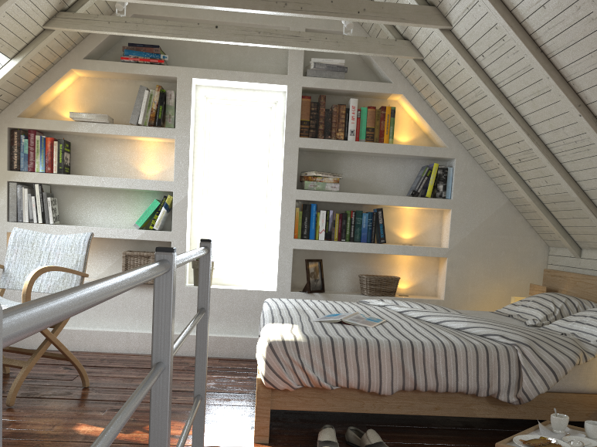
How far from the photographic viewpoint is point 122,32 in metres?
3.92

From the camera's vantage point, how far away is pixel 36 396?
3190 millimetres

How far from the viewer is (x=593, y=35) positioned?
2.48 metres

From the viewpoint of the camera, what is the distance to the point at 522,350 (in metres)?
2.65

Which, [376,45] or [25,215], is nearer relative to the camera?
[376,45]

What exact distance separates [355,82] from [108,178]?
170 cm

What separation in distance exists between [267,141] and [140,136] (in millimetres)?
860

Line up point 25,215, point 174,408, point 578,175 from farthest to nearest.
point 25,215
point 578,175
point 174,408

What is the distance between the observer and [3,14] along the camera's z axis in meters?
3.51

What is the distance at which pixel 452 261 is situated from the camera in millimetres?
4540

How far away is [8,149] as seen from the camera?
4.43 metres

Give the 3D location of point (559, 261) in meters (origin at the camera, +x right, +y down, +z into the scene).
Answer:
(1.70, 0.24, 4.38)

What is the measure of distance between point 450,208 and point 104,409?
260 centimetres

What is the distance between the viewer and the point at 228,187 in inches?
190

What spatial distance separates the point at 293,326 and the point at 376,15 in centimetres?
155

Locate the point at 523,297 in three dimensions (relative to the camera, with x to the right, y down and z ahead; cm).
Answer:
(143, 47, 426)

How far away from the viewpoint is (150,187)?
4.45 metres

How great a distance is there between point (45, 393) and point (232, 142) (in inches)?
88.0

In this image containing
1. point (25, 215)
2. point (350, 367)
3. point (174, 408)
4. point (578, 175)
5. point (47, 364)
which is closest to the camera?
point (350, 367)

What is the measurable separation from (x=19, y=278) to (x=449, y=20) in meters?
2.50

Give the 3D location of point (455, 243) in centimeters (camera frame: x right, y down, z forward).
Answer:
(105, 14, 454)

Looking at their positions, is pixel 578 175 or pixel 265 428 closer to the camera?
pixel 265 428

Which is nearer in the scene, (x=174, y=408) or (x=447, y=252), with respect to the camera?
(x=174, y=408)
